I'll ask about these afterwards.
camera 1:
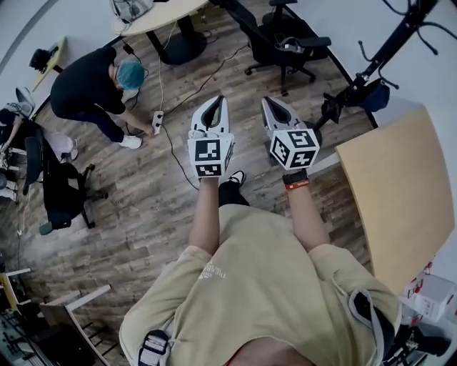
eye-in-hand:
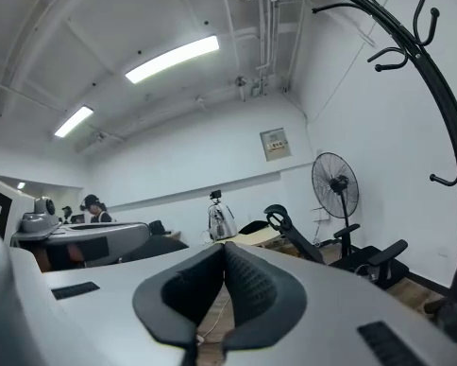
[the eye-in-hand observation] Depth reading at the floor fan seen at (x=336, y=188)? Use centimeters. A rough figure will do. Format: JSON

{"value_cm": 155}

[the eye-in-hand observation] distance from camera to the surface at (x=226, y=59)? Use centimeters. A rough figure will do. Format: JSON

{"value_cm": 184}

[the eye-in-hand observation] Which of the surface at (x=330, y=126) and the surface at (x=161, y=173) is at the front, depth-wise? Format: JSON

{"value": "surface at (x=330, y=126)"}

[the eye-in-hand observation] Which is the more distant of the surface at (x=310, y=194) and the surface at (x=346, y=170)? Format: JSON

{"value": "surface at (x=310, y=194)"}

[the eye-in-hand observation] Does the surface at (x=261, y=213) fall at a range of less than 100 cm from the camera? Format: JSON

{"value": false}

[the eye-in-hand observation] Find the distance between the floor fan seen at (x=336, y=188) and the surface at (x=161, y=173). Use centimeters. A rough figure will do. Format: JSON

{"value_cm": 304}

